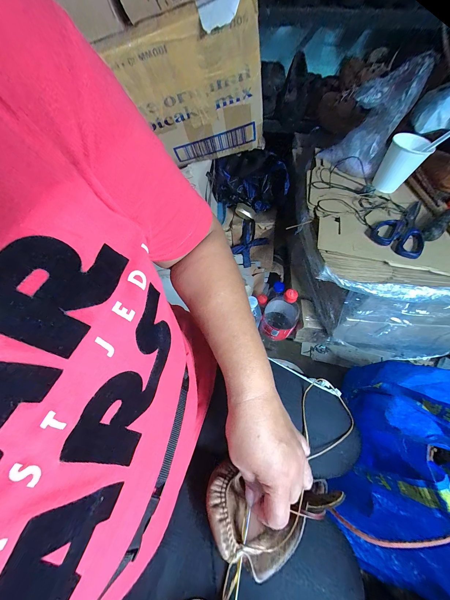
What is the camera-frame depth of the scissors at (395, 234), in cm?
42.1
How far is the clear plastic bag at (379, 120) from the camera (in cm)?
46.4
